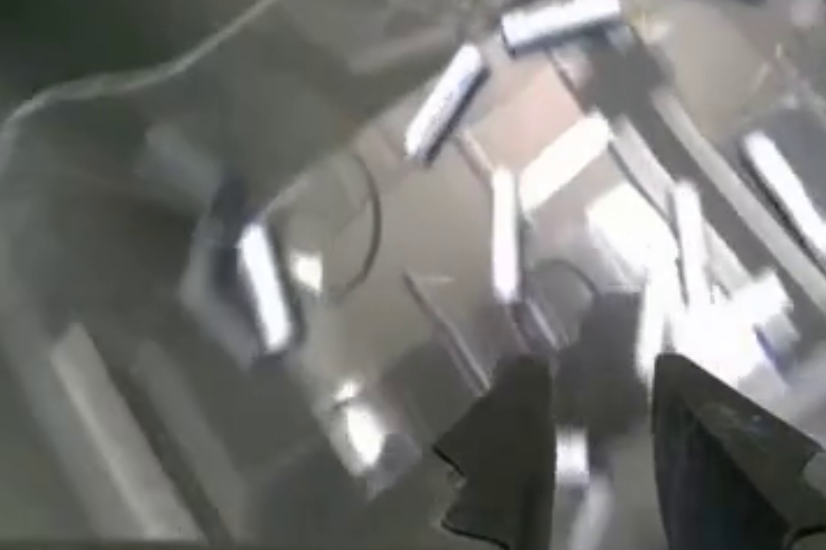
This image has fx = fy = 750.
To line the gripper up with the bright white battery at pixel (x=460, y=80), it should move 31 mm to the left and 25 mm up.
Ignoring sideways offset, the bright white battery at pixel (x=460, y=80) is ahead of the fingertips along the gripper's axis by 164 mm.
